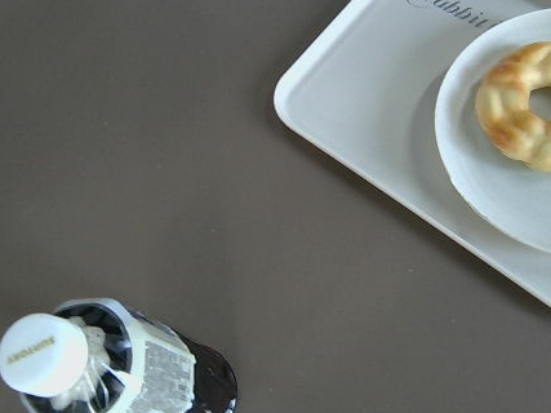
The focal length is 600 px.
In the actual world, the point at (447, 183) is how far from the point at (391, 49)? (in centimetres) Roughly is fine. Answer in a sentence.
The actual distance between the point at (447, 183) and the point at (391, 49) is close to 13 centimetres.

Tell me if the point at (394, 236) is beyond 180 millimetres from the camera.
yes

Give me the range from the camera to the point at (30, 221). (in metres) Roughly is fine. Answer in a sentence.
The point at (30, 221) has a depth from the camera of 0.50 metres.

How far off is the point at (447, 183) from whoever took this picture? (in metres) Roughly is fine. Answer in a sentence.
The estimated depth of the point at (447, 183) from the camera is 0.45 metres.

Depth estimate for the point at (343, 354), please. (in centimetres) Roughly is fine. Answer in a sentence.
The point at (343, 354) lies at roughly 42 centimetres from the camera.

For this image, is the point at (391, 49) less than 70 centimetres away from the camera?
yes

